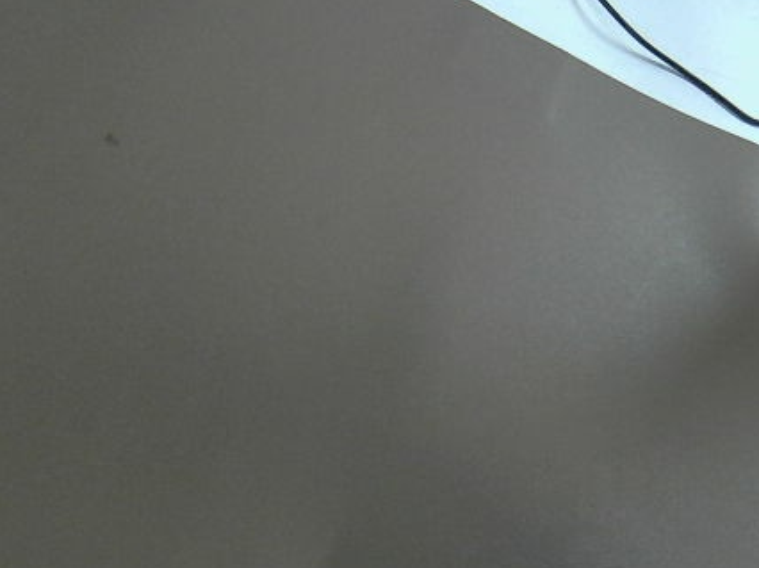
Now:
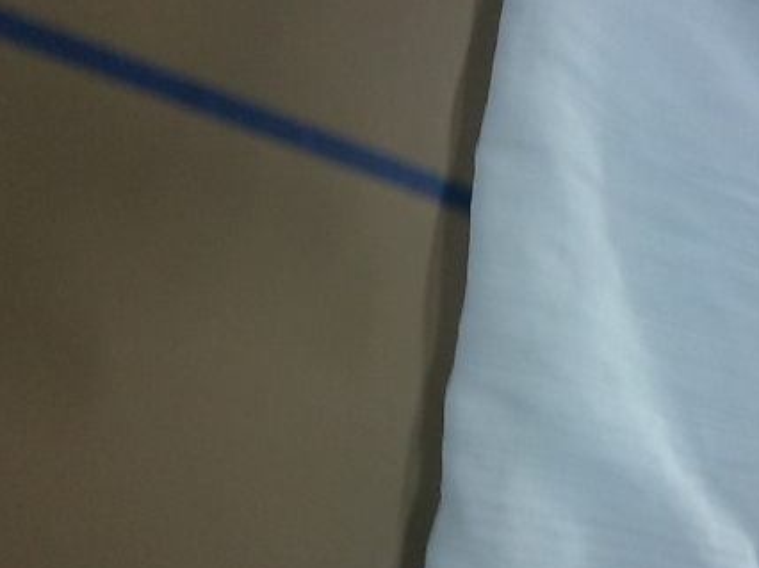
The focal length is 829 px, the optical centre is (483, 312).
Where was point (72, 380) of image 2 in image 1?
out of view
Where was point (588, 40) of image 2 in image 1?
out of view
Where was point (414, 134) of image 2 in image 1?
out of view
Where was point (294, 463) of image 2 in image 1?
out of view
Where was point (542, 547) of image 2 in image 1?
out of view
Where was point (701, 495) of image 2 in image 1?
out of view
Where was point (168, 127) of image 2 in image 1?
out of view
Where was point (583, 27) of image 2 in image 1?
out of view
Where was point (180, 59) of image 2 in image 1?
out of view
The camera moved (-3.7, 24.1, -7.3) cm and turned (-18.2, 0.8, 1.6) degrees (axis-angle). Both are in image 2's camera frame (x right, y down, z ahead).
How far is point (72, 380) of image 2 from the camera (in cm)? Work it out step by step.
In image 1: out of view, so can't triangulate
Estimated depth ≈ 23.8 cm
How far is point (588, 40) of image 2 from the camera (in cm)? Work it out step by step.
In image 1: out of view, so can't triangulate
Estimated depth ≈ 30.2 cm
